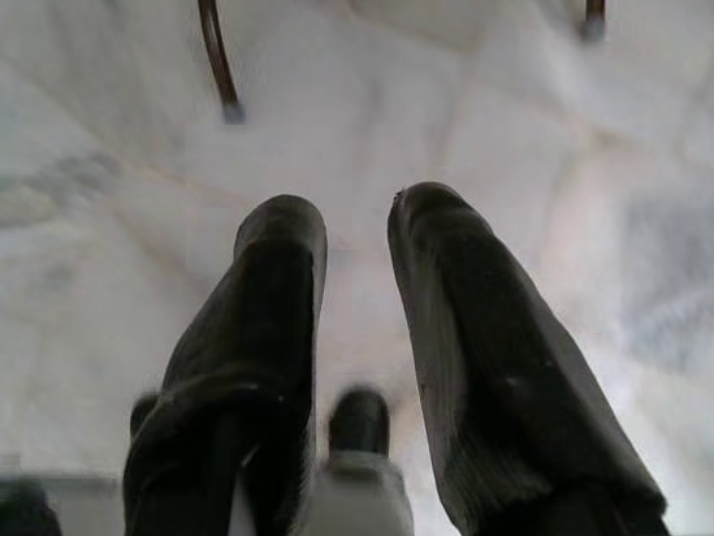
What is the distance between the surface at (126, 186) and the surface at (195, 122), measured point to point?
A. 12.2 cm B. 23.6 cm
A.
In this picture, how far from the camera is the surface at (25, 471)?
A. 131.1 cm B. 66.5 cm
B.
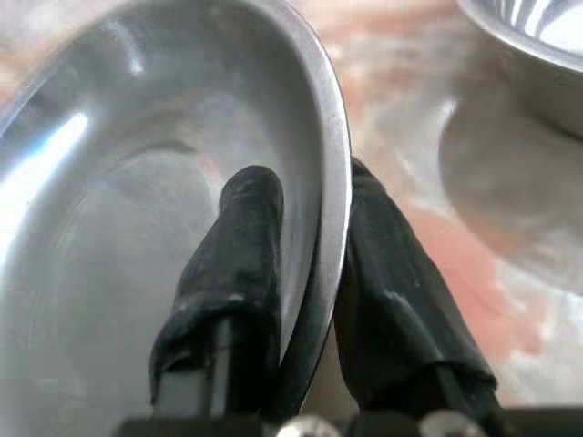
What is the distance between the surface at (65, 332) and the surface at (113, 244), measured point to point?
A. 3.7 cm B. 5.6 cm
A.
In this picture, how far from the camera is the surface at (65, 332)?
A. 27.2 cm B. 7.1 cm C. 13.9 cm D. 3.6 cm
C.
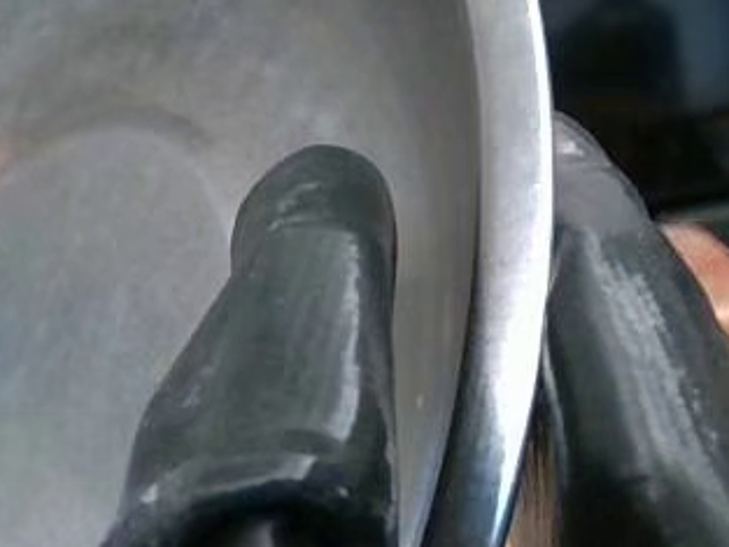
What is the distance between the surface at (539, 322) and the surface at (108, 236), measured point to point?
A. 45.3 cm B. 21.3 cm C. 10.0 cm D. 96.5 cm
C.
In this picture, how far from the camera is the surface at (480, 534)?
A. 11.5 cm B. 6.5 cm C. 20.1 cm
B.
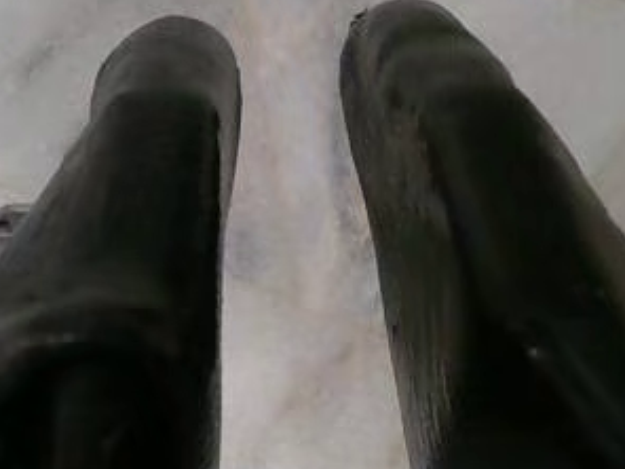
What is the distance between the surface at (269, 170) and the surface at (254, 267), measured point to point?
A. 10.8 cm B. 7.4 cm
B.
In this picture, how far from the camera is the surface at (269, 170)?
A. 63.4 cm B. 32.6 cm C. 16.8 cm D. 8.7 cm
A.
